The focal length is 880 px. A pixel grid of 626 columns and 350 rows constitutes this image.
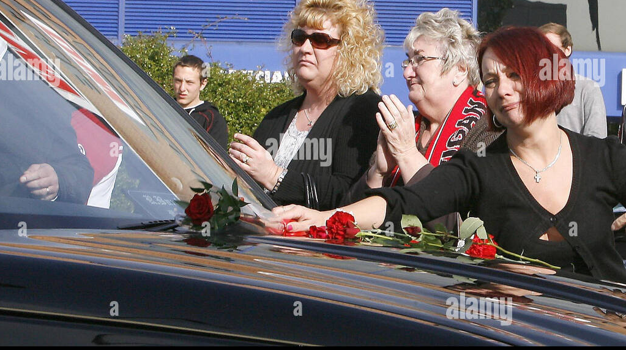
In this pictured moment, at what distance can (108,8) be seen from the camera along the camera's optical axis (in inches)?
607

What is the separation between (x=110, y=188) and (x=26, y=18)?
575 millimetres

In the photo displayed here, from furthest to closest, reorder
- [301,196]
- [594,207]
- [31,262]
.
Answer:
[301,196] > [594,207] > [31,262]

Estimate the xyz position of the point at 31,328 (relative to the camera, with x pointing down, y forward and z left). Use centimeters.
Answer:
(22, 125, 40)

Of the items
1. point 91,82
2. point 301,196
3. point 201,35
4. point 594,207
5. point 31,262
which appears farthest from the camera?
point 201,35

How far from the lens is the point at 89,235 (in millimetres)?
1733

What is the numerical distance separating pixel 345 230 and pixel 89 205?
0.70 meters

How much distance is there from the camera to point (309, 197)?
374cm

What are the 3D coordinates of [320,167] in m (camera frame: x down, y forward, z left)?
(-0.04, 4.20, -0.03)

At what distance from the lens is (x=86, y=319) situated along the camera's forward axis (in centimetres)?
125

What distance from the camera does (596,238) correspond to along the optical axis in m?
3.15

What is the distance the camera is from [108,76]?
92.7 inches

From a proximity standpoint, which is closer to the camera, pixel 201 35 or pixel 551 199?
pixel 551 199

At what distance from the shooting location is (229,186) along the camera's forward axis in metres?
2.33

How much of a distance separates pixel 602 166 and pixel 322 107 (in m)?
1.61

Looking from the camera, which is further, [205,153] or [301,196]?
[301,196]

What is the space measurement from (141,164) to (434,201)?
4.79 feet

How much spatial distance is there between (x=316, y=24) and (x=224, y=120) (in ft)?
8.53

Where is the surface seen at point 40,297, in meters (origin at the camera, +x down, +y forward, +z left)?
(0.18, 1.30, 0.40)

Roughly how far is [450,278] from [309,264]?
0.28 m

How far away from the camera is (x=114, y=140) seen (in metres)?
2.08

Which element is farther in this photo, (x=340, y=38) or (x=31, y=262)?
(x=340, y=38)
